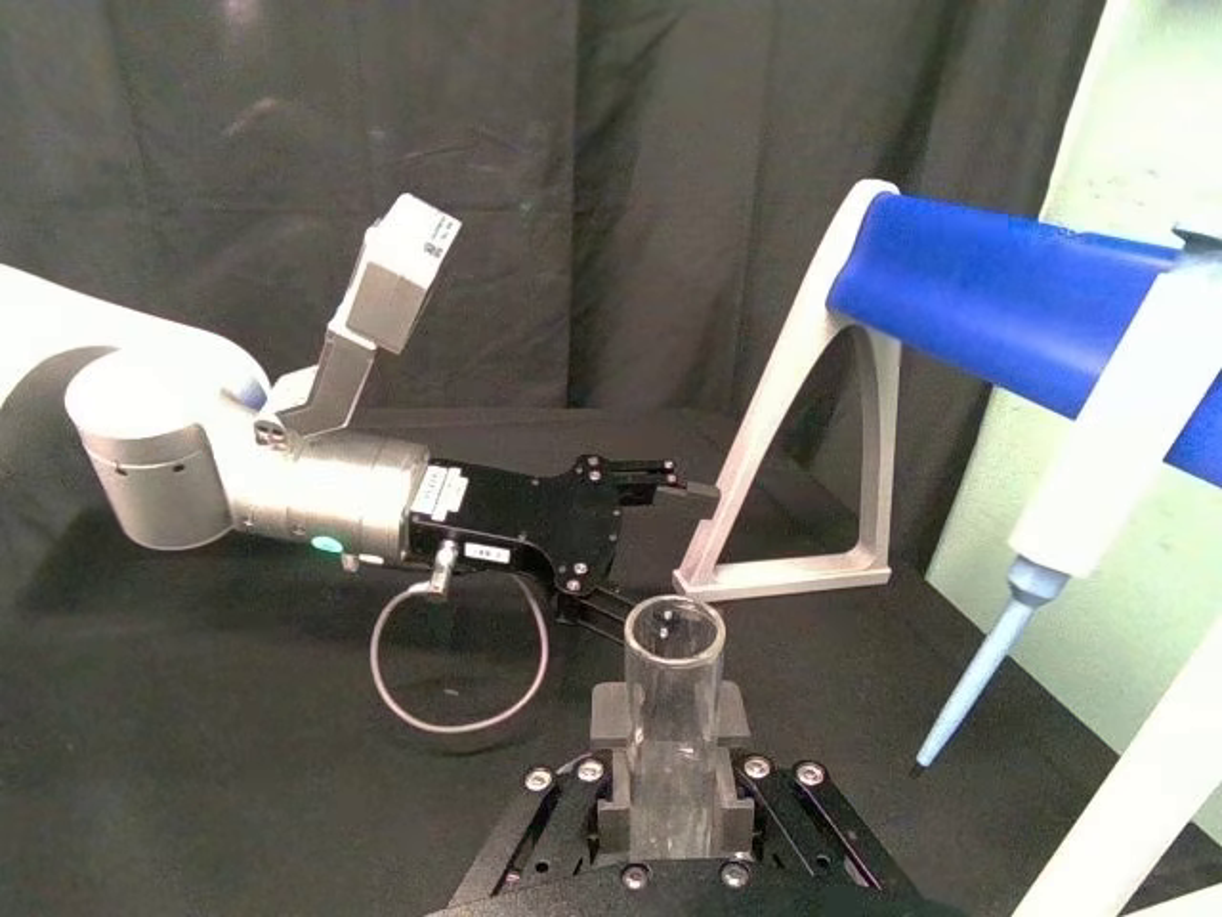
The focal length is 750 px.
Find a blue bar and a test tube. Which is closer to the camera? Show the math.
Blue bar: pixel (1016, 300), depth ≈ 32.5 cm
Test tube: pixel (673, 631), depth ≈ 14.0 cm
Depths: 14.0 < 32.5
Answer: test tube
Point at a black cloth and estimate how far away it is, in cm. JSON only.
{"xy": [205, 759], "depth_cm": 35.6}
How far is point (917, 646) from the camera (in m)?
0.50
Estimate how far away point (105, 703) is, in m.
0.38
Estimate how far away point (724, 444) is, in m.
0.80
